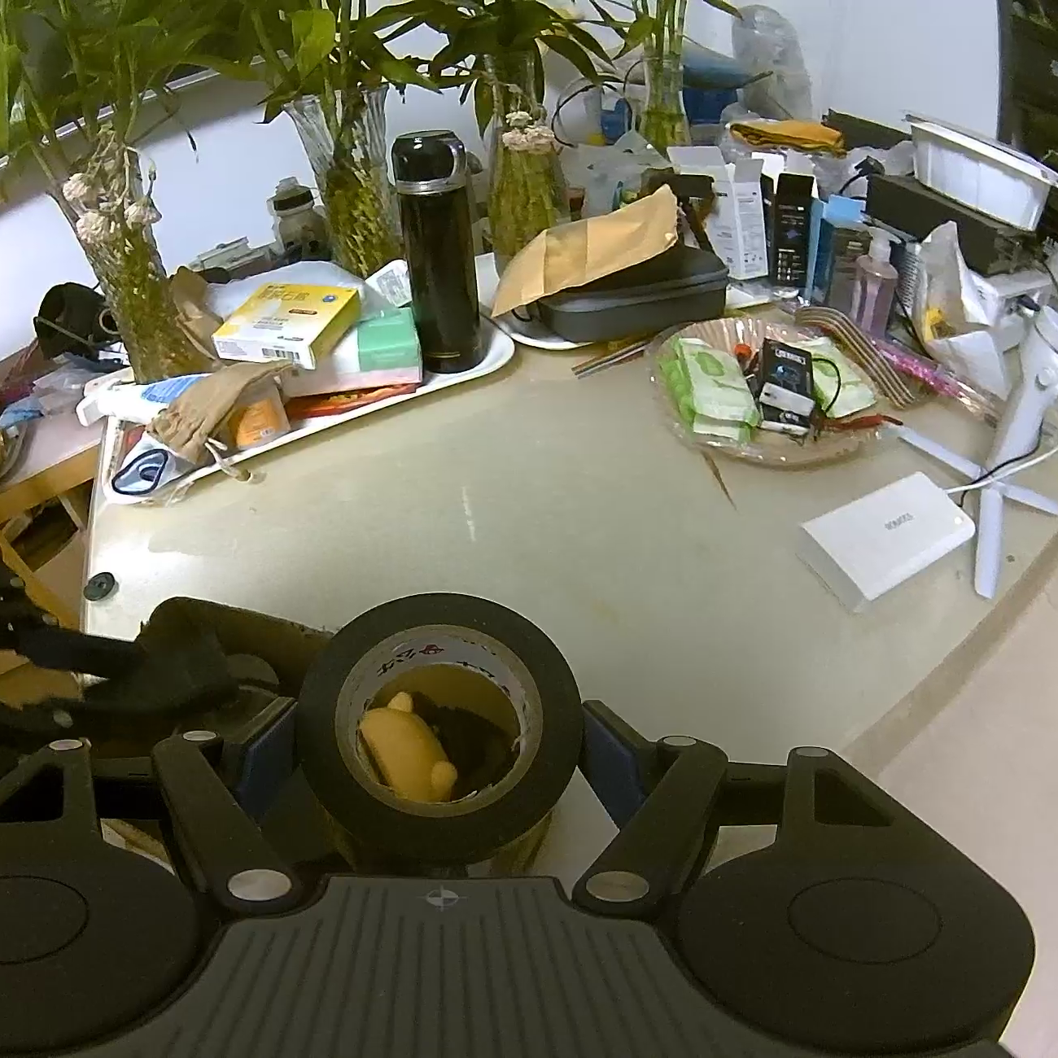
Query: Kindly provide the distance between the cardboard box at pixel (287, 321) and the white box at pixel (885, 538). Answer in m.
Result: About 0.533 meters.
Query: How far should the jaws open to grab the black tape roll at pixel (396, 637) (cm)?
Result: Best guess: 6.0 centimeters.
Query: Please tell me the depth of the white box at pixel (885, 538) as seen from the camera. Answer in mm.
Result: That's 354 millimeters.
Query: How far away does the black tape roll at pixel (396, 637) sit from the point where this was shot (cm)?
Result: It's roughly 13.9 centimeters from the lens.
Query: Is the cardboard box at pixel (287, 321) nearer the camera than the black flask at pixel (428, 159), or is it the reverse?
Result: the black flask
